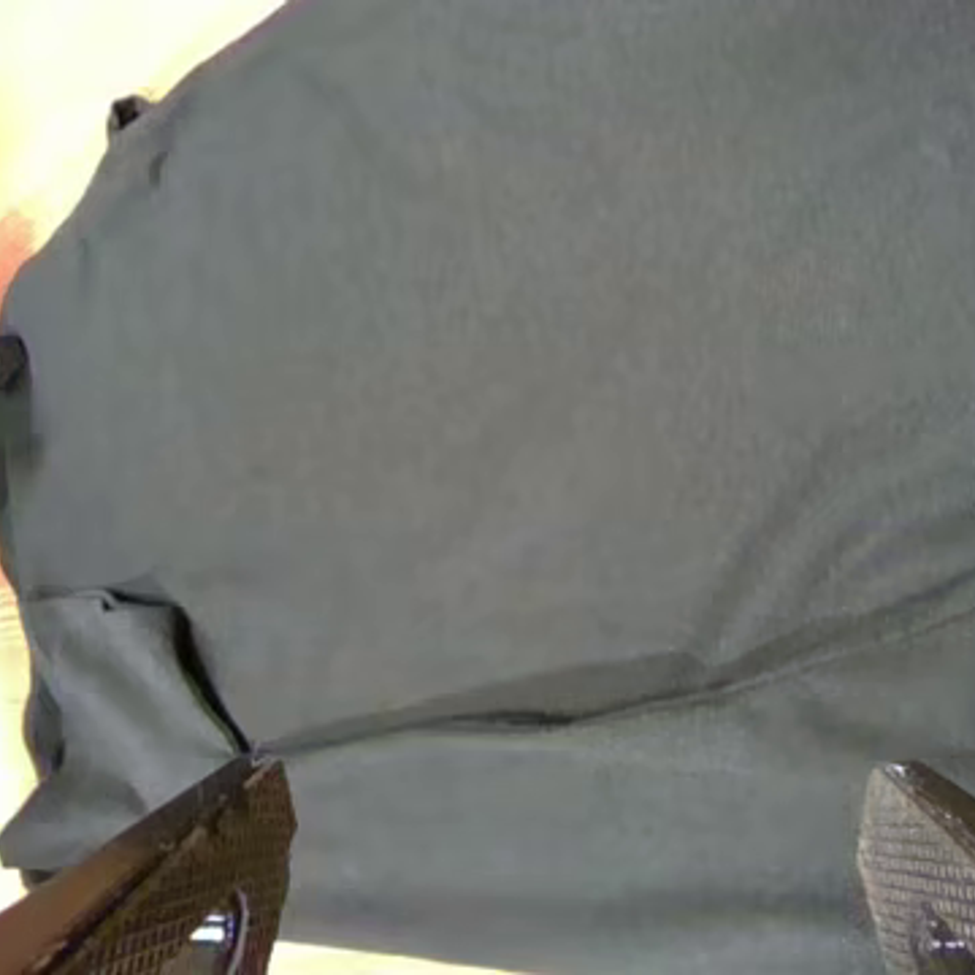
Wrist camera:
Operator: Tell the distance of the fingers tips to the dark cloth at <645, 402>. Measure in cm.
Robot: Looks like 18.4 cm.
